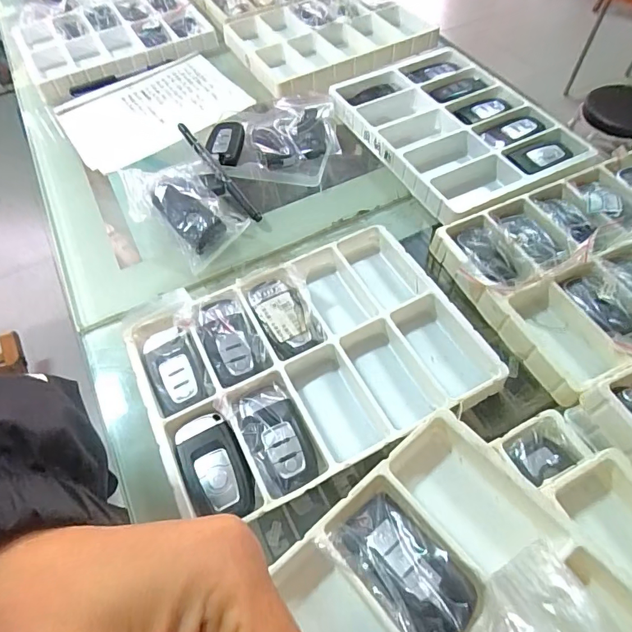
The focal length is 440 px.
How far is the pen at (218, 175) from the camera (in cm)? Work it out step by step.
Opposite edges: (179, 123), (259, 221)
Physical size across the line of sight ≈ 12.7 cm
Size in pixels = √((259 − 179)² + (221 − 123)²) = 127 px
Depth = focal length × physical size ÷ size in pixels = 440 × 12.7 ÷ 127 = 44.0 cm
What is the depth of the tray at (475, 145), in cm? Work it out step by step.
Opposite edges: (330, 90), (598, 157)
Physical size across the line of sight ≈ 30.2 cm
Size in pixels = √((598 − 330)² + (157 − 90)²) = 276 px
Depth = focal length × physical size ÷ size in pixels = 440 × 30.2 ÷ 276 = 48.1 cm
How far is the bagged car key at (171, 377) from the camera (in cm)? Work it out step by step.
Opposite edges: (160, 331), (188, 407)
Physical size across the line of sight ≈ 6.0 cm
Size in pixels = √((188 − 160)² + (407 − 331)²) = 81 px
Depth = focal length × physical size ÷ size in pixels = 440 × 6.0 ÷ 81 = 32.6 cm
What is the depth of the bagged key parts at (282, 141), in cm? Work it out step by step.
Opposite edges: (205, 143), (339, 143)
Physical size across the line of sight ≈ 14.7 cm
Size in pixels = 339 − 205 = 134 px
Depth = focal length × physical size ÷ size in pixels = 440 × 14.7 ÷ 134 = 48.3 cm
